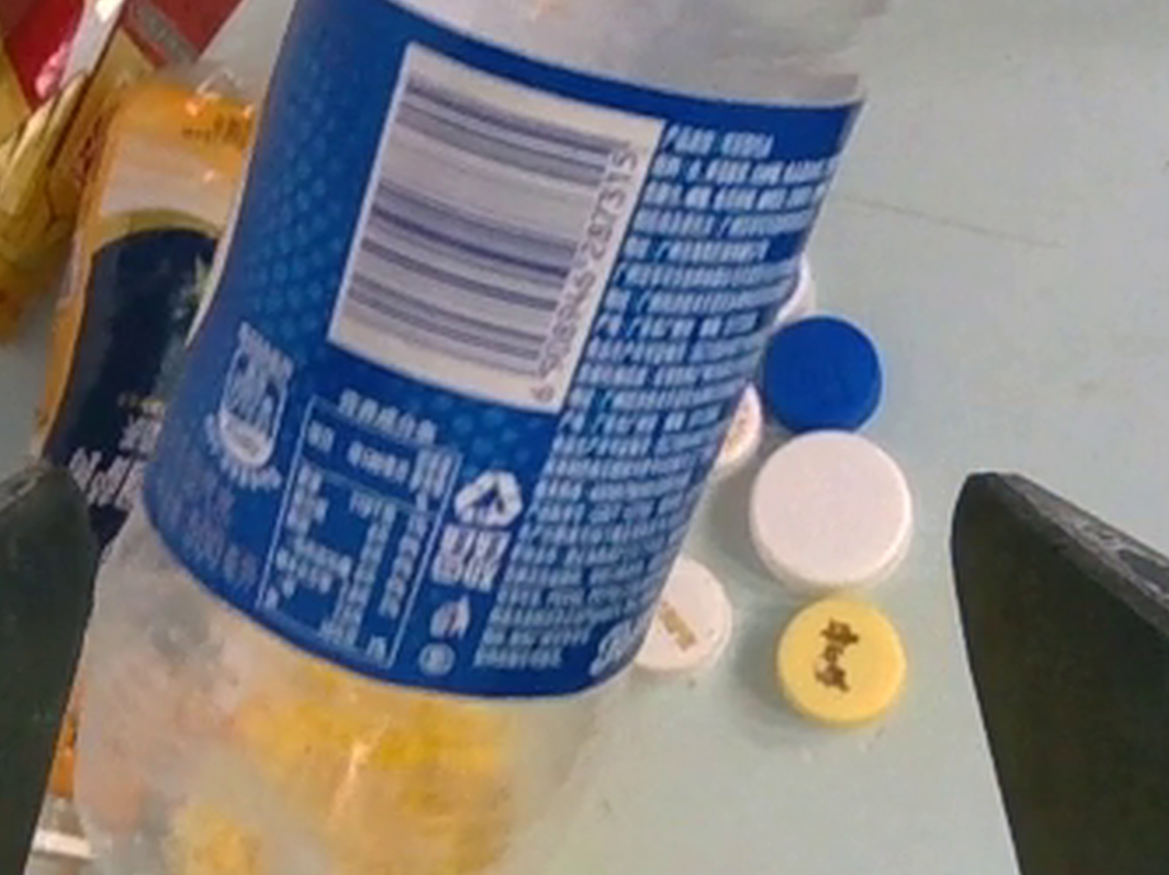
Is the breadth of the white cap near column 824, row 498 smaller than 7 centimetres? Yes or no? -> Yes.
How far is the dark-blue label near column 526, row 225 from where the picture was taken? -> 14.1 centimetres.
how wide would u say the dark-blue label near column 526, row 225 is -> 5.6 centimetres.
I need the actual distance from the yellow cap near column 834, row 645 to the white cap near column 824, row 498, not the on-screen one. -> 3.6 centimetres.
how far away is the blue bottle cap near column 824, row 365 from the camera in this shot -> 38.2 centimetres.
